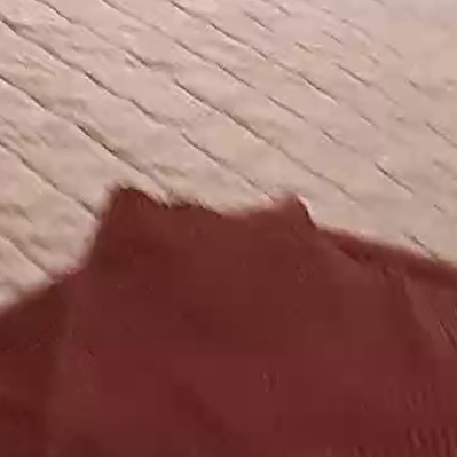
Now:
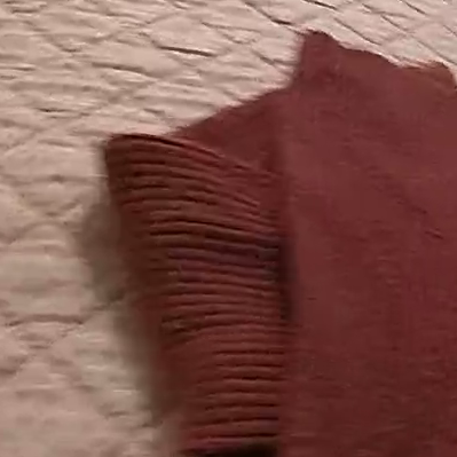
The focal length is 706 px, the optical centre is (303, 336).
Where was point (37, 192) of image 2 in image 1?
out of view
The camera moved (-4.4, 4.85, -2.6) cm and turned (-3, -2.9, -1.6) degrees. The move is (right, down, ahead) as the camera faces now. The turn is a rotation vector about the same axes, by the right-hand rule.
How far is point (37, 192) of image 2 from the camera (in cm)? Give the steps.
Match in image 1: out of view, so can't triangulate
Depth ≈ 18.1 cm
